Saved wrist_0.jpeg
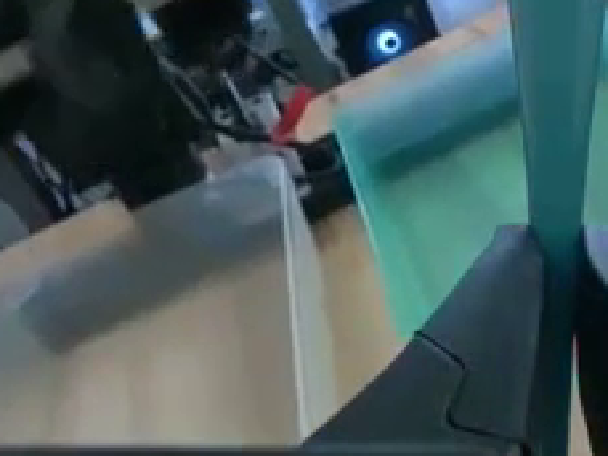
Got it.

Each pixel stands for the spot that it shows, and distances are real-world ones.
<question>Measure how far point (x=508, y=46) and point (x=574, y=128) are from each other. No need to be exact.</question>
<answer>Approx. 479 mm</answer>
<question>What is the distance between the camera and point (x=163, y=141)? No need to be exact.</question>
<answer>Approx. 546 mm</answer>
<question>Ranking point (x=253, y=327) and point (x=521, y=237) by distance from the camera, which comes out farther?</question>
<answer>Point (x=253, y=327)</answer>
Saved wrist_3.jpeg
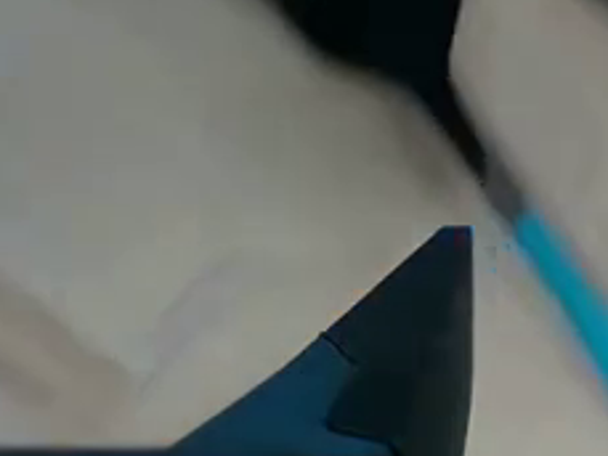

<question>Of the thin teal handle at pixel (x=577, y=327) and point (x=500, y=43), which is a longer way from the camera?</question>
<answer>The thin teal handle at pixel (x=577, y=327)</answer>
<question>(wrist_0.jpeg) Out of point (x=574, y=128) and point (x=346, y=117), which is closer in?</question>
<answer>Point (x=574, y=128)</answer>
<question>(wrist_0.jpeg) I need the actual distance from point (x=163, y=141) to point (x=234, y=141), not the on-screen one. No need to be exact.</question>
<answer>Approx. 83 mm</answer>
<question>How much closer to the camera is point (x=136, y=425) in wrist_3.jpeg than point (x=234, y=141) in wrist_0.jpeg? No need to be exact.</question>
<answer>472 mm</answer>
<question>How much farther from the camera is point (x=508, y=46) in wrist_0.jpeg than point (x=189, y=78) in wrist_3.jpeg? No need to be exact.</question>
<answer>438 mm</answer>
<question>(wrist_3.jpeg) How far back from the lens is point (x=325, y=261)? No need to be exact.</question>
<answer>Approx. 129 mm</answer>
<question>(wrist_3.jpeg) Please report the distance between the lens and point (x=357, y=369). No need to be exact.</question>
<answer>Approx. 71 mm</answer>
